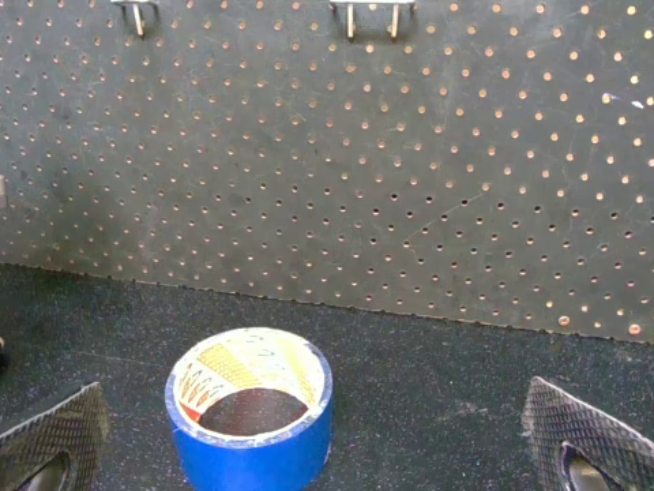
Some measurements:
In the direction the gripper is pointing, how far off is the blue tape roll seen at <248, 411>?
Estimated 133 mm.
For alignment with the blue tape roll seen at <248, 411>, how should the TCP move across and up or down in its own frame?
Move 47 mm left and 158 mm down.
